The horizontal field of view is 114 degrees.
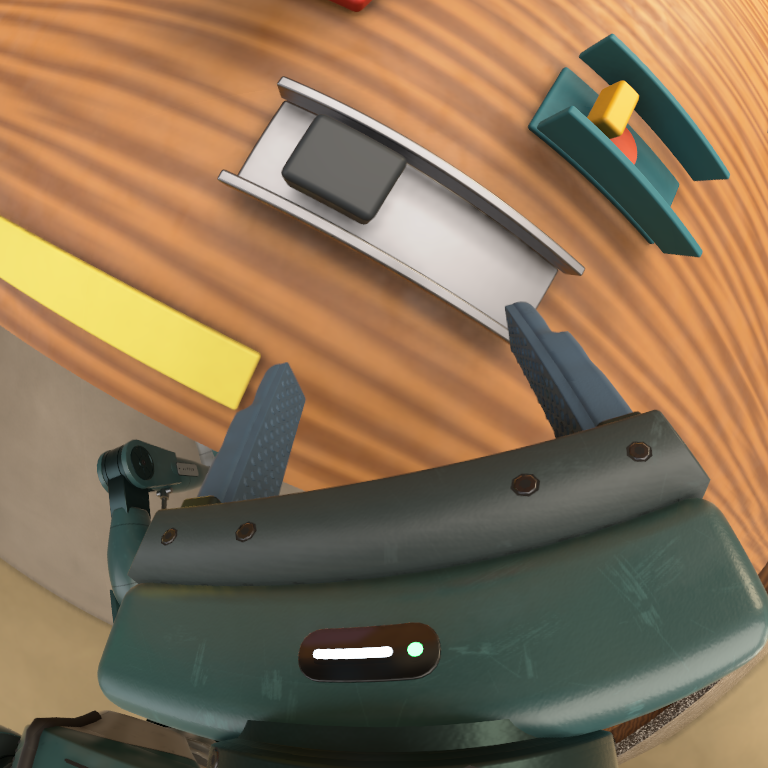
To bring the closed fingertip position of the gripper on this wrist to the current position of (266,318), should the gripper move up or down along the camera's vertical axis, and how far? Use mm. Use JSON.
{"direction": "up", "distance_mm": 36}

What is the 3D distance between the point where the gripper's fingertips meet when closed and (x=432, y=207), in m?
0.146

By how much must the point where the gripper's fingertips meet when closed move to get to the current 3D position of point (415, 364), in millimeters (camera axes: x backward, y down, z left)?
(-141, -3, -18)

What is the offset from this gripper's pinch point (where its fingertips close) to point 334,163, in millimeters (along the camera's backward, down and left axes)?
(-33, -108, 33)

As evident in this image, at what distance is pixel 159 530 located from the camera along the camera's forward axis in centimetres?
7.1

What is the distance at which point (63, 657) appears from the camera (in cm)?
103.7

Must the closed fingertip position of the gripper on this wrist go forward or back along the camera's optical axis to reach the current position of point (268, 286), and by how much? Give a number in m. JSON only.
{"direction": "forward", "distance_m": 0.107}

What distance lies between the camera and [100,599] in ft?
4.311

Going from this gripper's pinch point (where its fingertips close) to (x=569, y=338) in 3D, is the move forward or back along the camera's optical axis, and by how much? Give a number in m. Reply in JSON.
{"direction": "back", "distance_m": 0.044}

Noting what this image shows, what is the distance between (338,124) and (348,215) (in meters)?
0.056

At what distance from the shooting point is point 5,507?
3.591 feet

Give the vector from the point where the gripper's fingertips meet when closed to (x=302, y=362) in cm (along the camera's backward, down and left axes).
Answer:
(-12.9, -0.4, 6.6)

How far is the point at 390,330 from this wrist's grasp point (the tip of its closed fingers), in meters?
0.133

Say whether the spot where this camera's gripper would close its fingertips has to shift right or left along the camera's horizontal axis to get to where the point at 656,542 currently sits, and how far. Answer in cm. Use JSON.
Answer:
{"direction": "right", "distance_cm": 3.1}

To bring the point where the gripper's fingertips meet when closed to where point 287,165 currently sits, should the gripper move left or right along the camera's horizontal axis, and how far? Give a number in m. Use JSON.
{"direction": "left", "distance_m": 0.059}

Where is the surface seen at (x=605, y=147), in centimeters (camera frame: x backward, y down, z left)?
(-18.9, -15.5, -14.5)

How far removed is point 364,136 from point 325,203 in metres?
0.047

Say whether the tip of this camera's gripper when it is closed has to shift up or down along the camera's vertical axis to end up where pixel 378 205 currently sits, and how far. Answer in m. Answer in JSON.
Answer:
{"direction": "up", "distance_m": 0.087}

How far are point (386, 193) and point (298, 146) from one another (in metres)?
0.056

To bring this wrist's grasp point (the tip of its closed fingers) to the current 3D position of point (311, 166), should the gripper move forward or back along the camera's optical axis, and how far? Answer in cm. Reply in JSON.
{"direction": "forward", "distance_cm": 3.2}
